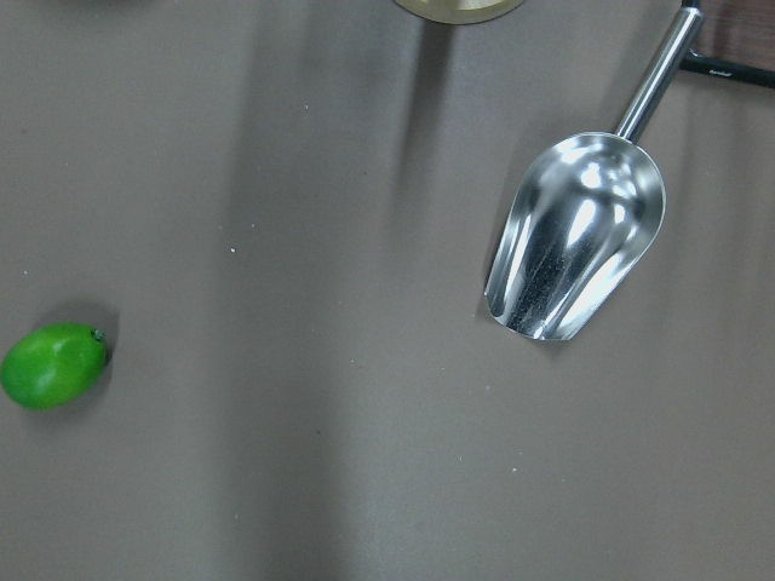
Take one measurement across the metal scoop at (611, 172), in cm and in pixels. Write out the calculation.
True span ≈ 8.5 cm
Edge pixels: (568, 137), (664, 215)
Apparent span = √((664 - 568)² + (215 - 137)²) = 124 px
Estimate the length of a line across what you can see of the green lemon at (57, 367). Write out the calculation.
True span ≈ 5.3 cm
Edge pixels: (33, 330), (77, 396)
Apparent span = √((77 - 33)² + (396 - 330)²) = 79 px
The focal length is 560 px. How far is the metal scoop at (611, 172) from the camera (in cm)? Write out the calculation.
Distance from the camera = focal length · true span / apparent span = 560 · 8.5 / 124 = 38.4 cm
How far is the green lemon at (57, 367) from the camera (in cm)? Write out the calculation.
Distance from the camera = focal length · true span / apparent span = 560 · 5.3 / 79 = 37.6 cm
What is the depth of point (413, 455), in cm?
41.5
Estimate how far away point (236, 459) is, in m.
0.41
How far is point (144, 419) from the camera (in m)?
0.41
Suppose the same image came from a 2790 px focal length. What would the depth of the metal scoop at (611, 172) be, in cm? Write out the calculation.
Distance from the camera = focal length · true span / apparent span = 2790 · 8.5 / 124 = 191.2 cm
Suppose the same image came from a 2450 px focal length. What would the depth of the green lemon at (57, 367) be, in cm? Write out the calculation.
Distance from the camera = focal length · true span / apparent span = 2450 · 5.3 / 79 = 164.4 cm
